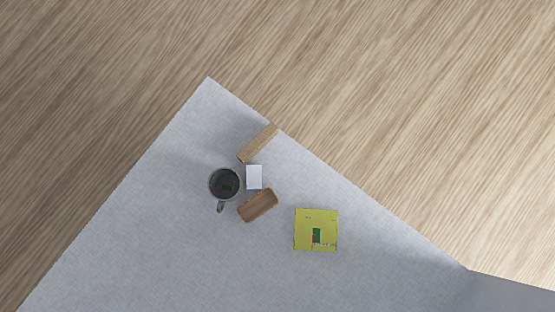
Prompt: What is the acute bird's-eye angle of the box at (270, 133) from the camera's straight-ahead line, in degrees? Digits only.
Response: 47

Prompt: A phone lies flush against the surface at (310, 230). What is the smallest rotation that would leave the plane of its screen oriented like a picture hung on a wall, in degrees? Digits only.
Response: 90

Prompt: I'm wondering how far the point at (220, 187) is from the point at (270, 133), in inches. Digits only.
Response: 8

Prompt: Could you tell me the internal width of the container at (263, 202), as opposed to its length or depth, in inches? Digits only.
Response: 2

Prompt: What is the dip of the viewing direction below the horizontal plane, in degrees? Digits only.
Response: 82

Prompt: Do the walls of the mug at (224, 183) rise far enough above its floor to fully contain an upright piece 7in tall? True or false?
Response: false

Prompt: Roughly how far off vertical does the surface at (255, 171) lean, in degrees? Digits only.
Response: 90

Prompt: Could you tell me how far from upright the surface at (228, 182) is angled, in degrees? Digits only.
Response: 90

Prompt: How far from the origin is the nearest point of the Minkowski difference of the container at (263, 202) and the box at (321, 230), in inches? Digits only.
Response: 2

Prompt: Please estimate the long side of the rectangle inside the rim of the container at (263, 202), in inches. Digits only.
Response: 4

